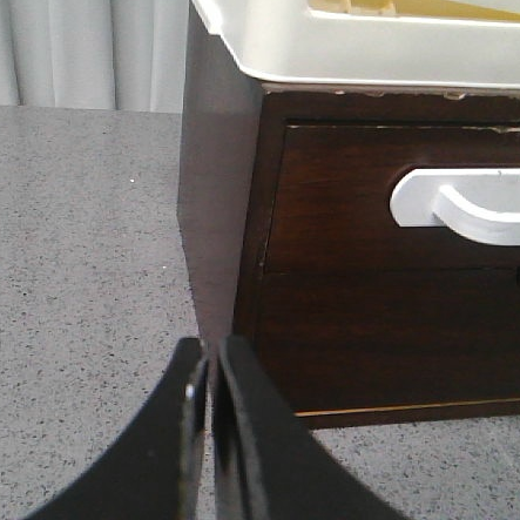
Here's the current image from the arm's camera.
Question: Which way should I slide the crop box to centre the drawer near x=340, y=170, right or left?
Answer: Right

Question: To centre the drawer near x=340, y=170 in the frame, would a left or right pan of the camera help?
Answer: Right

